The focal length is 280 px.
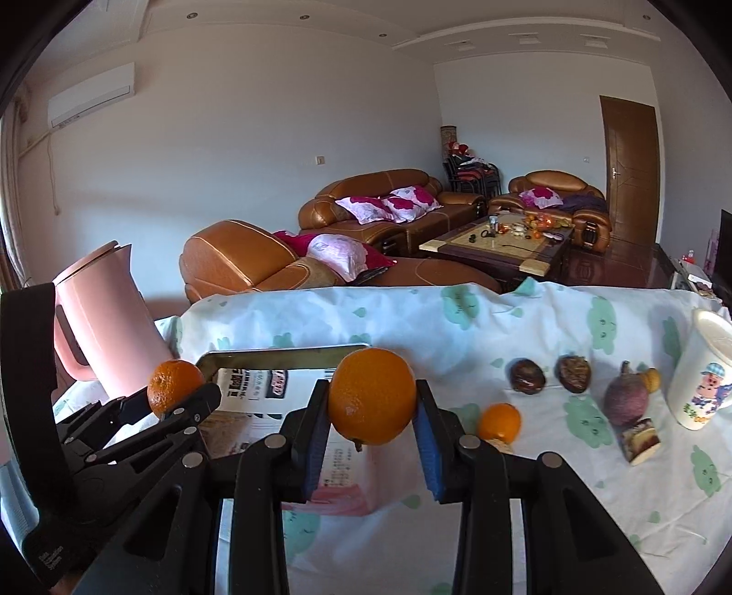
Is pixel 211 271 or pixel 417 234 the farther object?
pixel 417 234

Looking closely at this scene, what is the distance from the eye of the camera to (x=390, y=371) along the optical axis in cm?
10.3

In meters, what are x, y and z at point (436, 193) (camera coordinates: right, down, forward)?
(0.870, -1.568, 3.326)

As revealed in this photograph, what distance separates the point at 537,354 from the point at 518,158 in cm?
431.0

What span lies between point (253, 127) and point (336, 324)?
101.66 inches

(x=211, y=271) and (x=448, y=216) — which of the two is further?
(x=448, y=216)

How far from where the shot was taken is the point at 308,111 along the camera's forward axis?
7.463ft

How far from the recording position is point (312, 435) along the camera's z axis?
0.260 feet

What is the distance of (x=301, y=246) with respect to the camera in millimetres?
1400

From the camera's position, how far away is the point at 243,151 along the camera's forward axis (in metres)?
1.997

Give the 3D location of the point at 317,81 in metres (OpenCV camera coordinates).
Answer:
(-0.553, -2.510, 2.203)

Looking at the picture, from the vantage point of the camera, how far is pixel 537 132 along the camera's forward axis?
2.840 meters

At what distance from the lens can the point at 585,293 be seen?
0.821 feet

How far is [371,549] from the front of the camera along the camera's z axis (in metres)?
0.140

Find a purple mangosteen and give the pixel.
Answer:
(626, 403)

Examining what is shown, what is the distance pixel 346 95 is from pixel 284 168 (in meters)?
1.249

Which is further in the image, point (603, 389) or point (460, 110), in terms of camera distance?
point (460, 110)

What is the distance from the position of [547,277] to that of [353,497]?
1472mm

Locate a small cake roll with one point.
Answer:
(641, 439)

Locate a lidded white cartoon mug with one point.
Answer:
[706,375]
